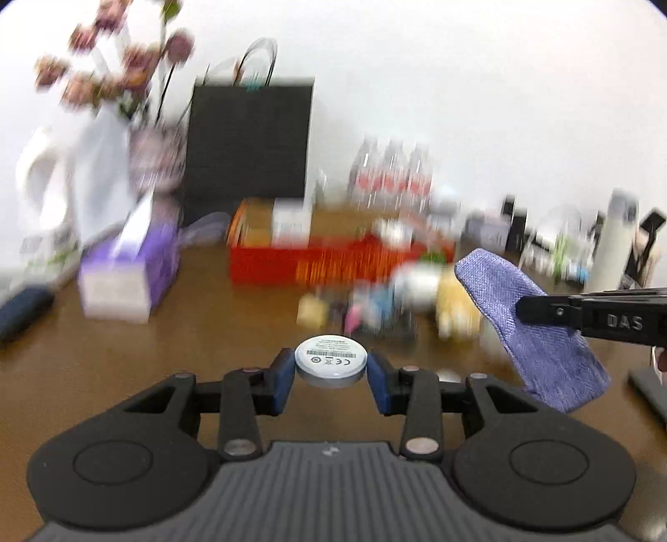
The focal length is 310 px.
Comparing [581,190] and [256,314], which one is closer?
[256,314]

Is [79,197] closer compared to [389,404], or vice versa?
[389,404]

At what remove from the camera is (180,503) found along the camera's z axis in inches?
1.49

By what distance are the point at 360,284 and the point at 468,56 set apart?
67.5 centimetres

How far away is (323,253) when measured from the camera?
401mm

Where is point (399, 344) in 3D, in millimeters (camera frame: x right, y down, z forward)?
(70, 77, 320)

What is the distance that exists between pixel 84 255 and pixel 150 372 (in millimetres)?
341

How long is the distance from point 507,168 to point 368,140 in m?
0.41

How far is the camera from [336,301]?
0.38m

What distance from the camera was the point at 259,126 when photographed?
21.52 inches

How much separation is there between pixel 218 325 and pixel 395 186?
20.21 inches

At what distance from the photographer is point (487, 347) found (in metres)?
0.31

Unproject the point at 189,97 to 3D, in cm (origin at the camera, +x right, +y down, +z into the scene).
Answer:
(-33.0, -40.1, 58.4)

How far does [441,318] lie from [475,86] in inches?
26.09

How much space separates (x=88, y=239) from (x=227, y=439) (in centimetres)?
90.5

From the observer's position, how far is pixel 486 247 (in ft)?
2.42

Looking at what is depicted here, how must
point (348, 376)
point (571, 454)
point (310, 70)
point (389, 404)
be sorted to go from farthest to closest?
1. point (310, 70)
2. point (348, 376)
3. point (389, 404)
4. point (571, 454)

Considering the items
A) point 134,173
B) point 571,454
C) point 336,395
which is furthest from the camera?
point 134,173

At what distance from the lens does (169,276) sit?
1.234 feet

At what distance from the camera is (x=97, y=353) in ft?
0.79

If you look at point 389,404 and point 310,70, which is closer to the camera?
point 389,404

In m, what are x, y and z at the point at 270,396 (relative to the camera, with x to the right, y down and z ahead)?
(-0.020, 0.040, 0.093)

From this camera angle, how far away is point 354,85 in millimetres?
625
